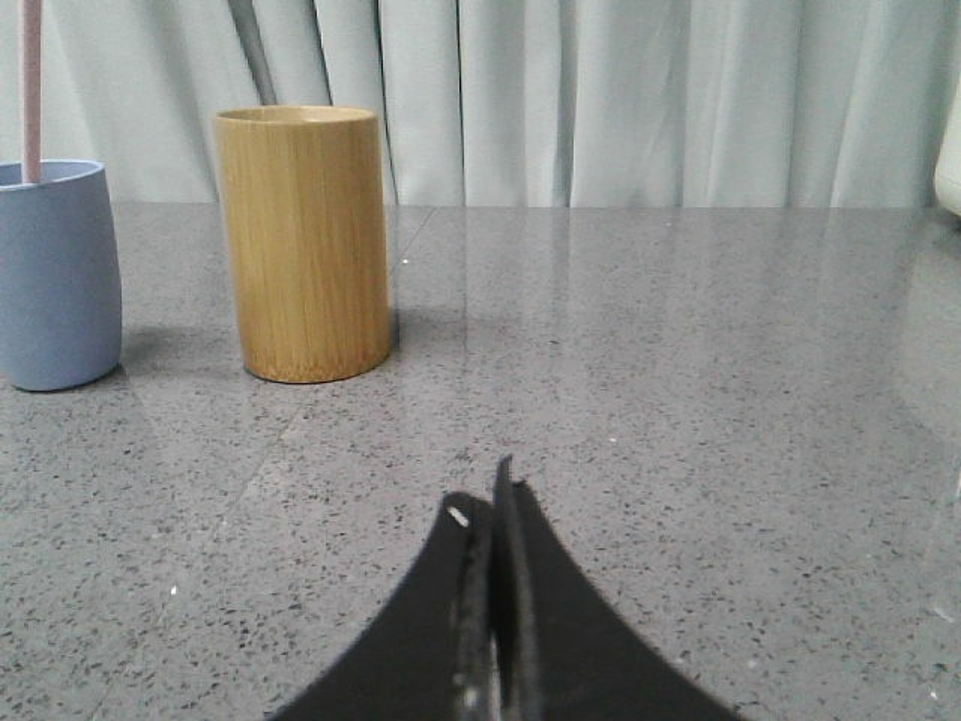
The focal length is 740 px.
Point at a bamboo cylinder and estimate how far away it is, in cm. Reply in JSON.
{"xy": [302, 196], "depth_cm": 34.4}
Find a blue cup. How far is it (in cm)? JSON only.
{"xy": [57, 244], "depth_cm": 34.6}
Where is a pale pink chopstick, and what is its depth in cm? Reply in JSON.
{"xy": [27, 113], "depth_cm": 31.4}
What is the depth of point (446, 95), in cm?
72.5
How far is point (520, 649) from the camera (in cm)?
7.3
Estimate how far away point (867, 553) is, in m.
0.254
